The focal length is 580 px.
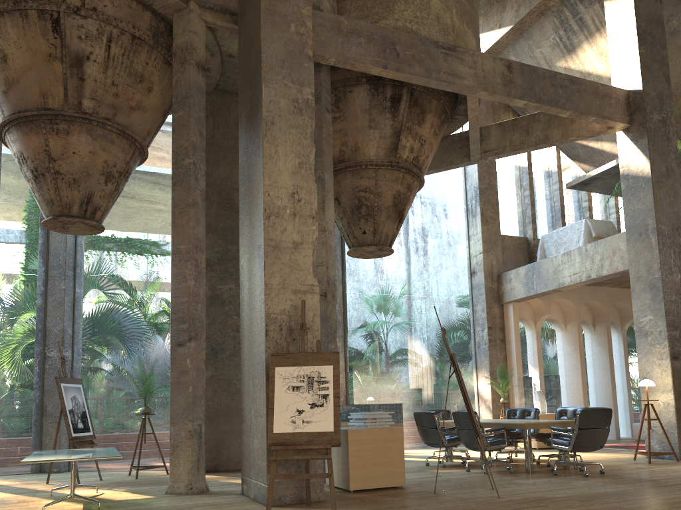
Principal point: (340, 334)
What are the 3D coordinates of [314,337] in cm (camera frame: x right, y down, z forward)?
(-28, 4, 635)

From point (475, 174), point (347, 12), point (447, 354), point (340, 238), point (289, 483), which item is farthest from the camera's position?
point (447, 354)

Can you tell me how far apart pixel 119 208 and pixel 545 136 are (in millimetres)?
41201

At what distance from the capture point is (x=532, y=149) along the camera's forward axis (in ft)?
35.9

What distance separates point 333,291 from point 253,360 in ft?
6.86

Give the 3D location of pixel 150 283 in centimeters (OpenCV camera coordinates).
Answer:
(-1469, -388, 4520)

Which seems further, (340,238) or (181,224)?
(340,238)

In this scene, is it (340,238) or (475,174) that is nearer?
(340,238)

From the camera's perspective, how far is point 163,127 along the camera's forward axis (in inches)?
1642

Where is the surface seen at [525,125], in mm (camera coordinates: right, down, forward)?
(3467, -3927, 10978)

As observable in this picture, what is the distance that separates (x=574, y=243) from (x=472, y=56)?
5326mm

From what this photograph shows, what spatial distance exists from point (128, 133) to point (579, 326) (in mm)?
11123

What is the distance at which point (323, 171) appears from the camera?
8261 millimetres

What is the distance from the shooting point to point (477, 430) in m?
6.24

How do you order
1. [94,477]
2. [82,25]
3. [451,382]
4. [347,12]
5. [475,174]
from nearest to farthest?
[82,25]
[347,12]
[94,477]
[475,174]
[451,382]

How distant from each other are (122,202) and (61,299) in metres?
39.0

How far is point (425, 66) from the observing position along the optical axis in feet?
27.9

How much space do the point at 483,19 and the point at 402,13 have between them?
21.9 ft

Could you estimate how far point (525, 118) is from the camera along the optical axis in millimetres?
10991

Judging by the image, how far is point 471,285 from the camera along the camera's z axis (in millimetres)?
14276

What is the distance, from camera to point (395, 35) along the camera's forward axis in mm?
8374

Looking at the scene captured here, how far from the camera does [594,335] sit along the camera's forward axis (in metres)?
15.1

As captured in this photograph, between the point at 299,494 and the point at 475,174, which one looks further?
the point at 475,174
